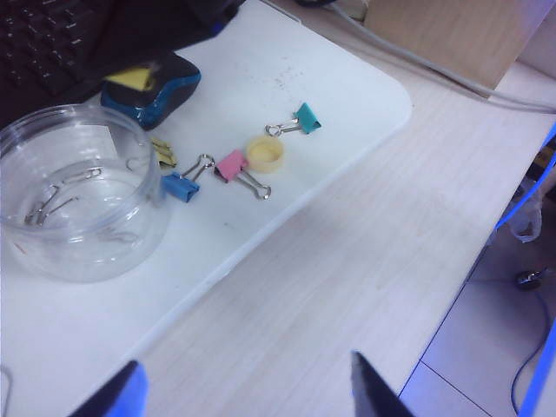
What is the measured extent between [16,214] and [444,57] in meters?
0.51

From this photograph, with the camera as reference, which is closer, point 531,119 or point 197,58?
point 197,58

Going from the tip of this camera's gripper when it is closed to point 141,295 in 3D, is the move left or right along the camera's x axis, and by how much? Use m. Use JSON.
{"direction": "left", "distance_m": 0.087}

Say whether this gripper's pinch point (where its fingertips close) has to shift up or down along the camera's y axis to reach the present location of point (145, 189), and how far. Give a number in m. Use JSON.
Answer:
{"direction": "up", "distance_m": 0.051}

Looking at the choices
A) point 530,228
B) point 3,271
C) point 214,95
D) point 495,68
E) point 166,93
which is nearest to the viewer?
point 3,271

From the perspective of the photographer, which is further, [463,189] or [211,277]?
[463,189]

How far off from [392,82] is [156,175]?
0.28 meters

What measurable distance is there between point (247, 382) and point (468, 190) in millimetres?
303

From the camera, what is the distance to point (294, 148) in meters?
0.35

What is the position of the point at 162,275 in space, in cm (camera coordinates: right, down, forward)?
(-8.6, 4.6, 27.4)

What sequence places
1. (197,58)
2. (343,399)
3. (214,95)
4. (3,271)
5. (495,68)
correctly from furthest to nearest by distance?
1. (495,68)
2. (197,58)
3. (214,95)
4. (343,399)
5. (3,271)

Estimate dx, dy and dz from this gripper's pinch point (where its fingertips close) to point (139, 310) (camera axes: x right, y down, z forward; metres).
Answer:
(-0.086, 0.028, 0.164)

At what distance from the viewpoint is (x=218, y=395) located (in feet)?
0.95

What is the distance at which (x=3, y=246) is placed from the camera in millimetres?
270

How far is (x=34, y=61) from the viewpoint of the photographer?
0.34 metres

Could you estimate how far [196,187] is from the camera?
0.31m

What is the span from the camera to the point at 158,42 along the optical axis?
0.18m

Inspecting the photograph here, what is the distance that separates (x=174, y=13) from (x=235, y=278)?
8.64 inches

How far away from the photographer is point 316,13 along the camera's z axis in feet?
1.92

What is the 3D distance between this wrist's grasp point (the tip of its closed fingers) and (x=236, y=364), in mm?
224

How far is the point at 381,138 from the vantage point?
1.238 feet

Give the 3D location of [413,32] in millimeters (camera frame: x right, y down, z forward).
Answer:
(170, -235, 526)

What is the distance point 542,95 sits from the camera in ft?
1.77

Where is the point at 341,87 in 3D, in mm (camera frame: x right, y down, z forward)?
(58, -127, 408)

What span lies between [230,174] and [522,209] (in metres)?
1.19

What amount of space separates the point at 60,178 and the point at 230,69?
7.60 inches

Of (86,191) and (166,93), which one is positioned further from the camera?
(166,93)
